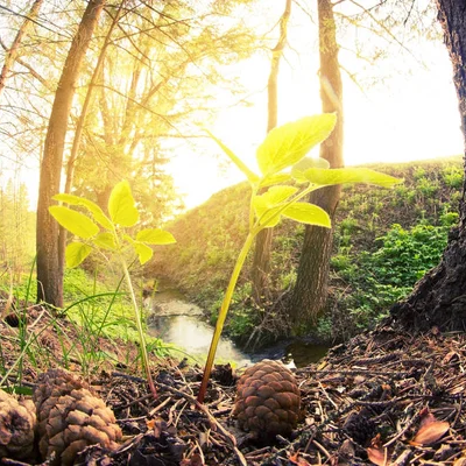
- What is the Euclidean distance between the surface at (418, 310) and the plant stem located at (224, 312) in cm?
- ~22.1 cm
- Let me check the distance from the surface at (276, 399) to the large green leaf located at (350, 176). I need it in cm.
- ~14.5 cm
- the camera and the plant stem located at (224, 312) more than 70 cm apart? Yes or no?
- No
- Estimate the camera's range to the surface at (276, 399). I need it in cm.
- ~31.6 cm
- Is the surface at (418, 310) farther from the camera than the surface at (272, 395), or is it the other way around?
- The surface at (418, 310)
